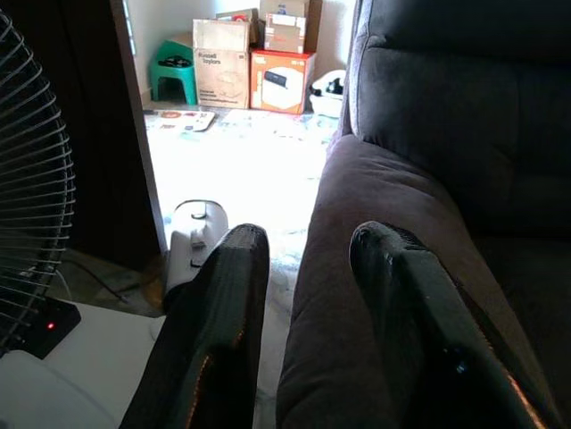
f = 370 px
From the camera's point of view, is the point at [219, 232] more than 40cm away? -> yes
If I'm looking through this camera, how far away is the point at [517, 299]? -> 55.0cm
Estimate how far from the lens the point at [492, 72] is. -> 64.5cm
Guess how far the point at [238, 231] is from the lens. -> 9.3cm
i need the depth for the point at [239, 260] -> 7.5cm
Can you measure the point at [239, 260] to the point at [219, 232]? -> 94.6cm
